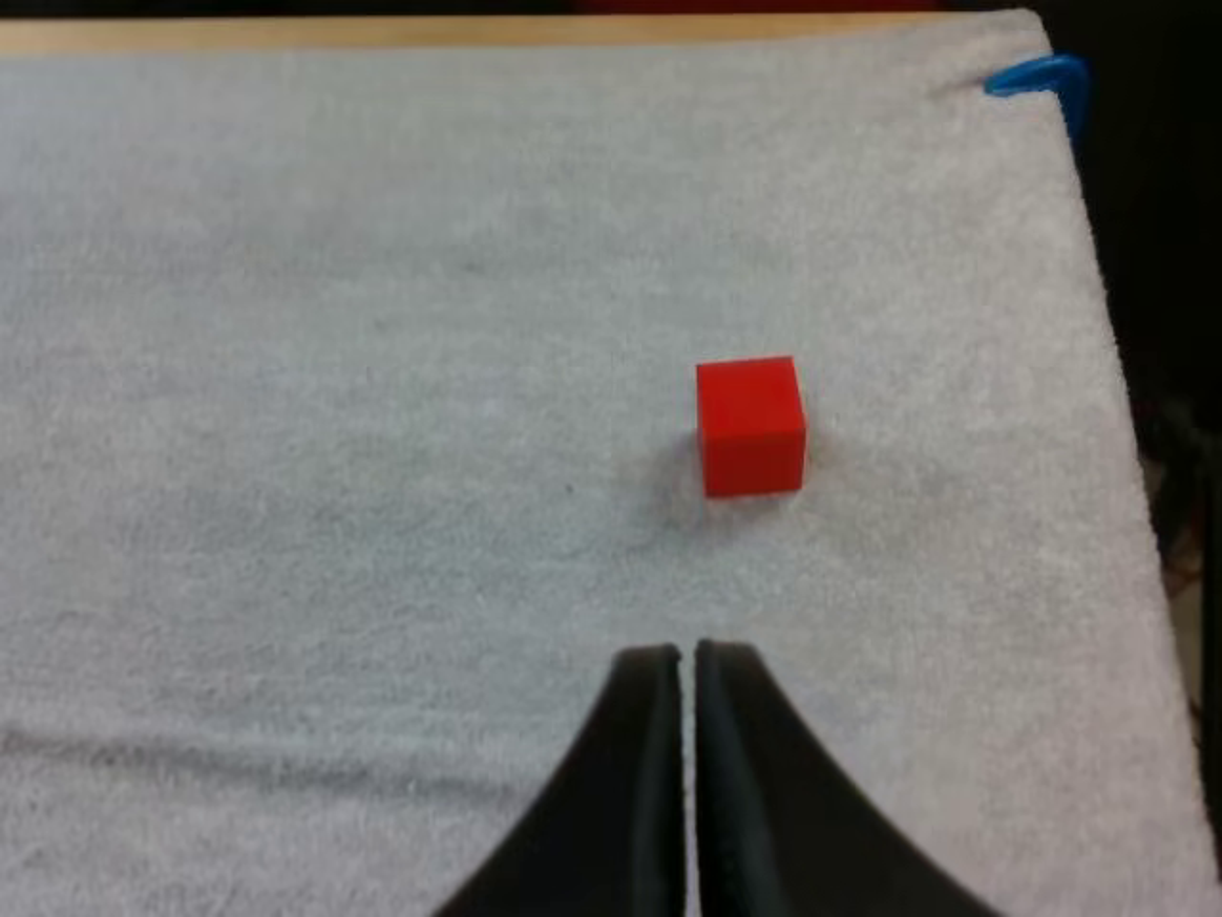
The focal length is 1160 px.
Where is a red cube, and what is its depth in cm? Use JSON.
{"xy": [749, 400], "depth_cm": 43.7}
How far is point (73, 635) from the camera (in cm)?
43.3
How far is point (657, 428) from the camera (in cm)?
48.1
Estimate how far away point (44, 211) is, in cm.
59.3
